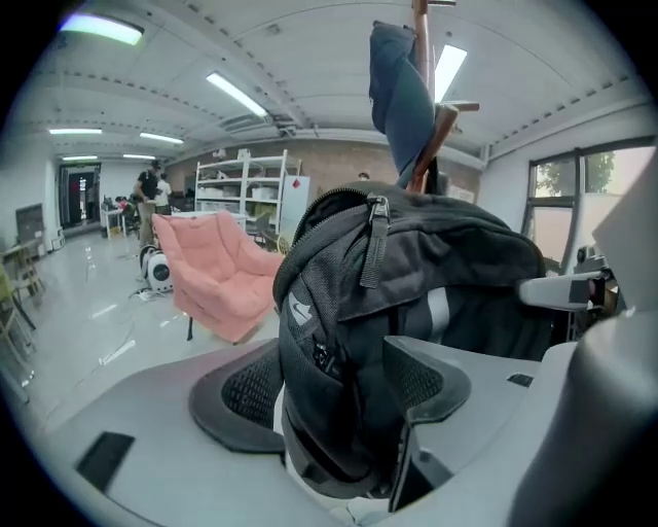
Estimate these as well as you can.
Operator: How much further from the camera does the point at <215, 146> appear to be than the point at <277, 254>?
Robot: around 7.1 feet
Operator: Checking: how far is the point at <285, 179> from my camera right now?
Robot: around 8.6 feet
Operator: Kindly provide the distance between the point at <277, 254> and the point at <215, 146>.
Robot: around 16.5 feet
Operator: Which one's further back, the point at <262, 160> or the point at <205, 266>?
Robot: the point at <262, 160>
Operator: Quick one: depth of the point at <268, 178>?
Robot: around 9.0 feet
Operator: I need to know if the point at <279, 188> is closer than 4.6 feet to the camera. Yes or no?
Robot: no
